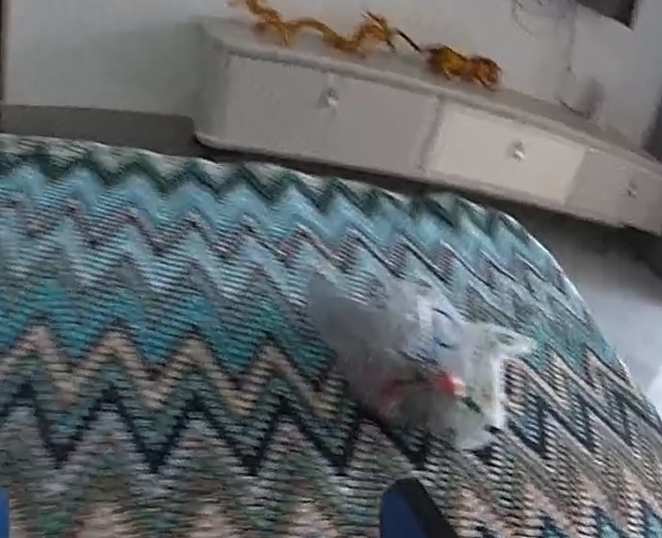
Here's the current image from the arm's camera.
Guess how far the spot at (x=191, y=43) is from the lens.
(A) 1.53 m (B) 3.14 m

(A)

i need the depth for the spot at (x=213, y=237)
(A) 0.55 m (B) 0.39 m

(B)

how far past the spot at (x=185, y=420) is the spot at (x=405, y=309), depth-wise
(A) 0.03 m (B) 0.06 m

(B)

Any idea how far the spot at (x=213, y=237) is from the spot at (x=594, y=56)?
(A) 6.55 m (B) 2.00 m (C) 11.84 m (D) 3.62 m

(B)

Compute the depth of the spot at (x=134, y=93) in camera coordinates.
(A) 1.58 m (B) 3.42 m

(A)

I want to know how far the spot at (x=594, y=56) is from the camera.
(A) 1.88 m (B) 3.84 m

(A)

